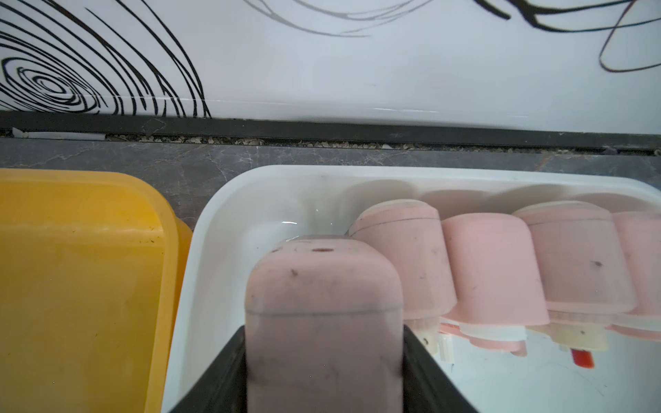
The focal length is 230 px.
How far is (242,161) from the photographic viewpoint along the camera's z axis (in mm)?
233

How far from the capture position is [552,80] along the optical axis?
22.5 centimetres

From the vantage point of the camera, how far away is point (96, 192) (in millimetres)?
153

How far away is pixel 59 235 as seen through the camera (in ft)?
0.645

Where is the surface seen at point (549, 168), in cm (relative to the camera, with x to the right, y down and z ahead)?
(24.7, -3.8, 25.1)

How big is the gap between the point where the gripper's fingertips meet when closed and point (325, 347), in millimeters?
26

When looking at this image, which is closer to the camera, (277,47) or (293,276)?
(293,276)

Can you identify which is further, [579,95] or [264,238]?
[579,95]

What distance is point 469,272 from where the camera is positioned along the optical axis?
13.8cm

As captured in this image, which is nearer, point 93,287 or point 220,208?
point 220,208

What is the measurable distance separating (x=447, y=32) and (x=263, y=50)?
0.152 meters

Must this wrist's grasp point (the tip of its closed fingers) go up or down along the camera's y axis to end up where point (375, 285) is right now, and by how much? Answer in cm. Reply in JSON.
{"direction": "up", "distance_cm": 2.7}

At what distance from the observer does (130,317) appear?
0.614ft

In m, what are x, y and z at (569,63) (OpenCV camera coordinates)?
(0.223, -0.120, 0.208)

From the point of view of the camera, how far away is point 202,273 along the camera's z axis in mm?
139

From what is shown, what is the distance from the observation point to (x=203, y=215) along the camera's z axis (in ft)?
0.474

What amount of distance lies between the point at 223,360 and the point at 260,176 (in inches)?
4.06

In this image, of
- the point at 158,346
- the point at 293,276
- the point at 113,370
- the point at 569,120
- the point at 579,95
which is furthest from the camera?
the point at 569,120

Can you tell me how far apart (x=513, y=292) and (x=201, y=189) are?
0.828 ft

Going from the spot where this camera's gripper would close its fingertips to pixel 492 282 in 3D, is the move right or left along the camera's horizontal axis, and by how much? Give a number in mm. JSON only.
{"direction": "right", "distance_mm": 99}

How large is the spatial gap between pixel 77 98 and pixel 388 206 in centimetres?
33.2

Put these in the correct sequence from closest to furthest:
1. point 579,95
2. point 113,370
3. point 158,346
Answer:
point 158,346
point 113,370
point 579,95

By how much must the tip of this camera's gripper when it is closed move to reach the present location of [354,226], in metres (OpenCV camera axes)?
(0.020, -0.038, 0.055)

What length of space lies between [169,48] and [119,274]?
0.603ft

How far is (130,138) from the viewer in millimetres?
257

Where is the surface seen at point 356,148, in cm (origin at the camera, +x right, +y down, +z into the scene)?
(3.9, -6.2, 26.9)

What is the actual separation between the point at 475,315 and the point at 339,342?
106 mm
